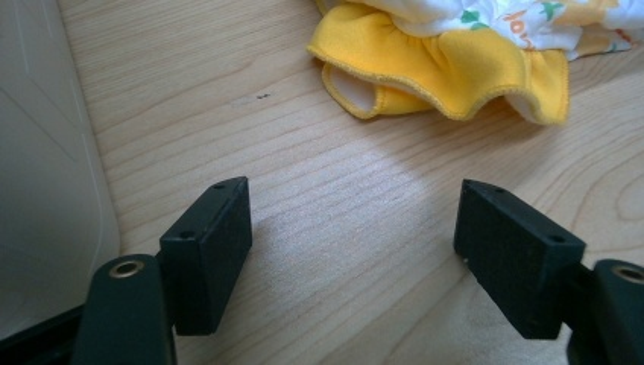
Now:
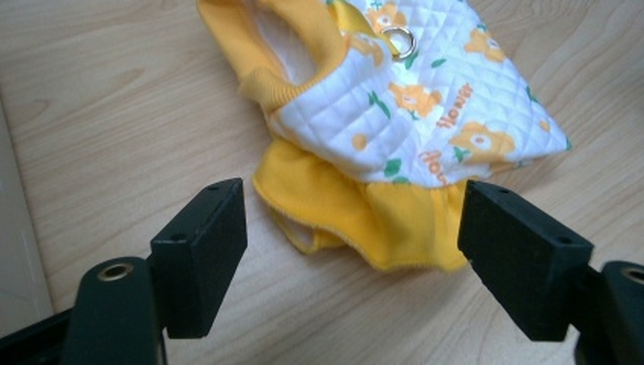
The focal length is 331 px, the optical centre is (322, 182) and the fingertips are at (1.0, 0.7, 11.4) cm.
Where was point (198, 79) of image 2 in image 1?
out of view
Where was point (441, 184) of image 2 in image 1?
[525, 45]
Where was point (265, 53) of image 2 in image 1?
out of view
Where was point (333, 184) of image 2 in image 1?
[399, 45]
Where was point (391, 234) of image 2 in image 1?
[470, 79]
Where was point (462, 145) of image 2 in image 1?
[552, 0]
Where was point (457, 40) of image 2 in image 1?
out of view
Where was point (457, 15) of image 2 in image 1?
out of view
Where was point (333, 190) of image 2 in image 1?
[399, 49]
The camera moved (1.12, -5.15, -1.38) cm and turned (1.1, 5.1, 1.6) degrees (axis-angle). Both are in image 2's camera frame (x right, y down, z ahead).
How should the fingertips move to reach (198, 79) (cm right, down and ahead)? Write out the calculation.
Same point in image 1: out of view, so can't triangulate
Depth by eye ≈ 19.4 cm
Right of the camera = (x - centre x) × depth / focal length = (198 - 322) × 19.4 / 331 = -7.3 cm
Down from the camera = (y - centre y) × depth / focal length = (79 - 182) × 19.4 / 331 = -6.0 cm
From the fingertips = (right, down, depth) - fingertips = (-7.3, -6.0, 19.4) - (1.0, 0.7, 11.4) = (-8.3, -6.7, 8.0) cm
Between the fingers? no
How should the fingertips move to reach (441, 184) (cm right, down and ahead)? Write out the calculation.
Same point in image 1: (525, 45)
Lens distortion: small
Without the rotation = (525, 45) rotated by (-1.1, -5.1, -1.6) degrees = (482, 54)
Parallax in y = 54 - 184 = -130 px
Pixels from centre = 54 - 182 = -128 px
Depth = (focal length × move down - pixels from centre × move ahead) / parallax = (331 × (-5.15) - (-128) × (-1.38)) / (-130) = (-1704.65 - 176.64) / (-130) = -1881.29 / (-130) = 14.5 cm
Right of the camera = (x - centre x) × depth / focal length = (441 - 322) × 14.5 / 331 = 5.2 cm
Down from the camera = (y - centre y) × depth / focal length = (184 - 182) × 14.5 / 331 = 0.1 cm
From the fingertips = (right, down, depth) - fingertips = (5.2, 0.1, 14.5) - (1.0, 0.7, 11.4) = (4.2, -0.6, 3.1) cm
Between the fingers? no
